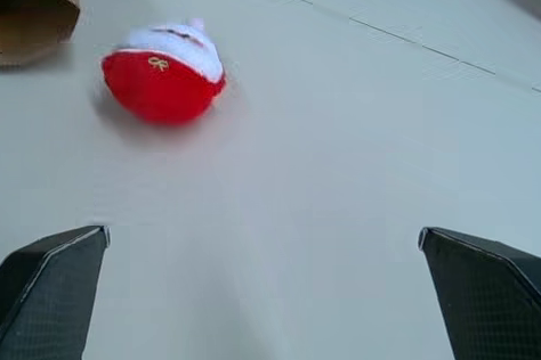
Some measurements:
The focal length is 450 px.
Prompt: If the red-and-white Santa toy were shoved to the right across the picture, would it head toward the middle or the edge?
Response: the middle

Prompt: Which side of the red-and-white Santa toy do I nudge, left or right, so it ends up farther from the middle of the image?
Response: right

